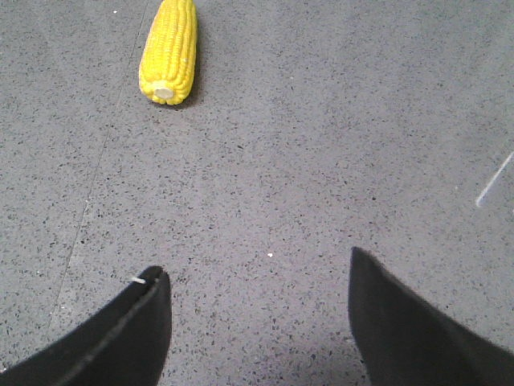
- the corn forward distance from tips along the approach axis (centimeters): 28.5
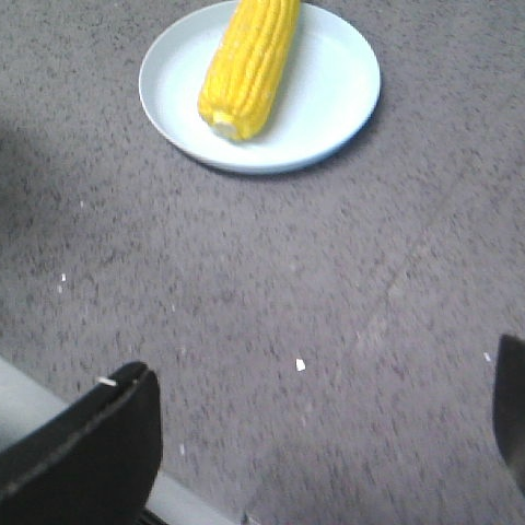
- the plate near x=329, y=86 forward distance from tips along the approach axis (centimeters): 35.6
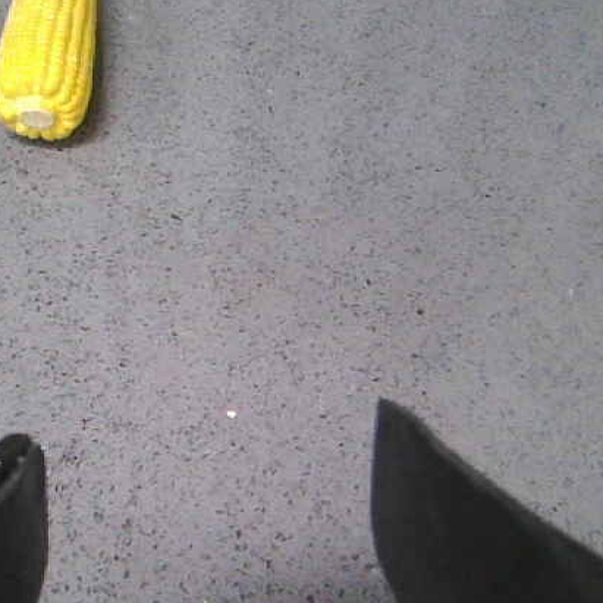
- the corn forward distance from tips along the approach axis (centimeters): 28.5
